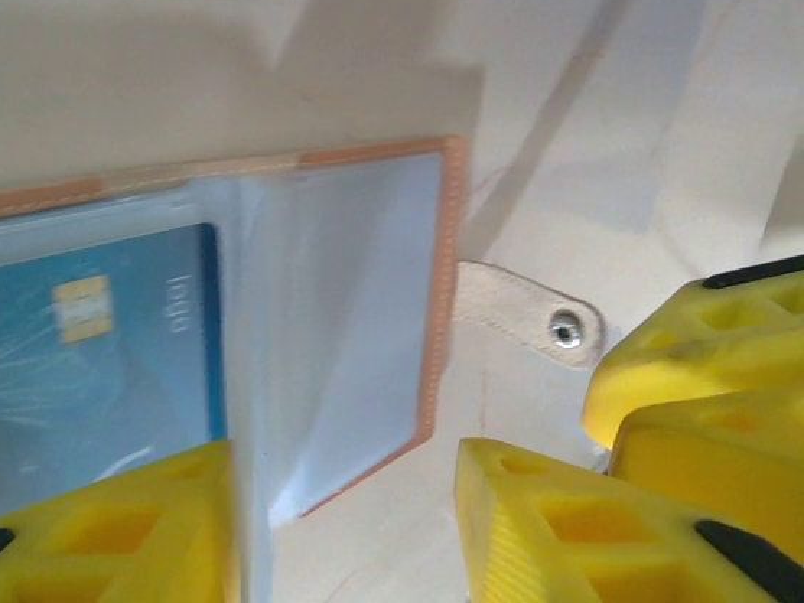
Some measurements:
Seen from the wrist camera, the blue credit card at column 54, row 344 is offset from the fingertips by 50 mm left.
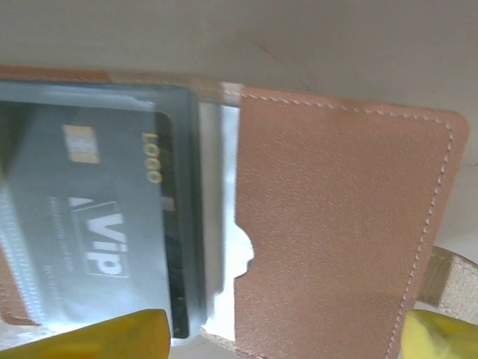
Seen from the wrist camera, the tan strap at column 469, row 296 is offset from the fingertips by 62 mm right.
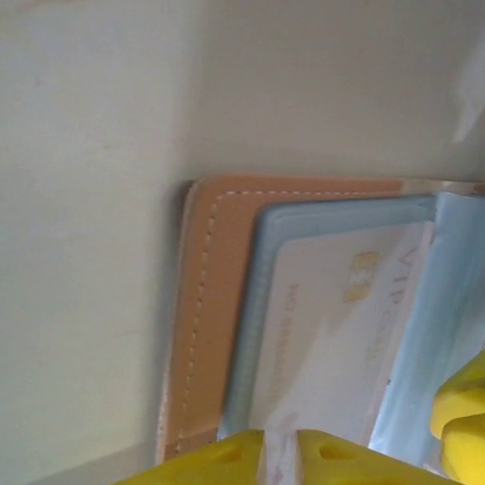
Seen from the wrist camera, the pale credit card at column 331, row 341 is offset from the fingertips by 12 mm right.
